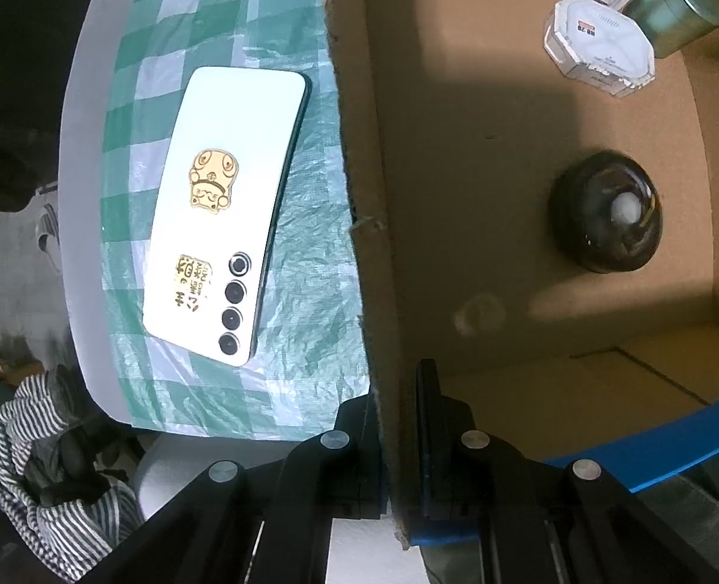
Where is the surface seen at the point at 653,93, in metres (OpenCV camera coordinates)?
(0.174, -0.120, 0.140)

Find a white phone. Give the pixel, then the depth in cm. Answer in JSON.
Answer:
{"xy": [225, 207], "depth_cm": 17.7}

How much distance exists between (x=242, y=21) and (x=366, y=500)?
233 millimetres

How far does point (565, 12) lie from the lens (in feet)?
0.40

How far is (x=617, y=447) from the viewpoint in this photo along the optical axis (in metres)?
0.09

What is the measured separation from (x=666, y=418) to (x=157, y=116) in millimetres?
296

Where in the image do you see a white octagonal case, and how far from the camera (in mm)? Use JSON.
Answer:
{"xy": [598, 45], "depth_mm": 124}

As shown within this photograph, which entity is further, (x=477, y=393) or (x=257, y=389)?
(x=257, y=389)

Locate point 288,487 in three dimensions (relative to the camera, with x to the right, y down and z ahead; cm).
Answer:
(-1.5, 4.0, 6.5)

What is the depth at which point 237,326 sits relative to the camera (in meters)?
0.19

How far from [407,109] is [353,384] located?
0.14 metres

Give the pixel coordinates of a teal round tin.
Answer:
(678, 9)

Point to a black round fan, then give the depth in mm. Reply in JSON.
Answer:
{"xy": [607, 210], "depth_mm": 133}

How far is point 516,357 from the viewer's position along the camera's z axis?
0.582ft

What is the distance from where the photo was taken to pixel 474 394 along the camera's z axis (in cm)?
15.7

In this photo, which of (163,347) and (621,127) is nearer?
(621,127)

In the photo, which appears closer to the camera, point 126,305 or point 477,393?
point 477,393

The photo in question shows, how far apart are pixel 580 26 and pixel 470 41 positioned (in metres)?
0.06

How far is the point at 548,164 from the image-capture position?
159 mm

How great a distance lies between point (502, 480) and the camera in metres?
0.06

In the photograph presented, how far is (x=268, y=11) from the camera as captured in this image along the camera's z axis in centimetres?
15.9
